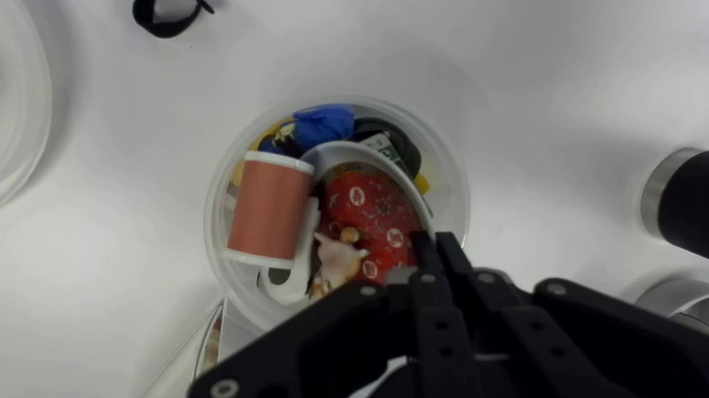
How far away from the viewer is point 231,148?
233mm

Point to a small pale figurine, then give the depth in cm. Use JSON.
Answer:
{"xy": [338, 257], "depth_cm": 18.2}

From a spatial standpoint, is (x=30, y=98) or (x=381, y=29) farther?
(x=381, y=29)

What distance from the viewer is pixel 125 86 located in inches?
8.47

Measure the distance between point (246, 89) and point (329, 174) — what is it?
0.250ft

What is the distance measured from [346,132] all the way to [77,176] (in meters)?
0.142

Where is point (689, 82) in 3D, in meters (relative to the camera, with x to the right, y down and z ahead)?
(0.230, -0.080, 0.296)

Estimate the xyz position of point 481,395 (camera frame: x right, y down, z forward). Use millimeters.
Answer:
(22, 34, 75)

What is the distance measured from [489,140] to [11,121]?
9.93 inches

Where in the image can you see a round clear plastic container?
(214,226)

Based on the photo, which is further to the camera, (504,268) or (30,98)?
(504,268)

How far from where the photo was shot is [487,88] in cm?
26.2

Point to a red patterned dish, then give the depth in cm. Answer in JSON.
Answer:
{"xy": [374, 210], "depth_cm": 18.1}

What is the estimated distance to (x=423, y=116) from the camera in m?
0.258

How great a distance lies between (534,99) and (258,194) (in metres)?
0.191

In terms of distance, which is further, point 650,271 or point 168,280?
point 650,271

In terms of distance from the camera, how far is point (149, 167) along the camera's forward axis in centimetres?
22.9

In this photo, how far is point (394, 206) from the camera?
0.180 metres

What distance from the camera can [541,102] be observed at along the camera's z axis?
0.274 m

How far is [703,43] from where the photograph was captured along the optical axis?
0.289 metres
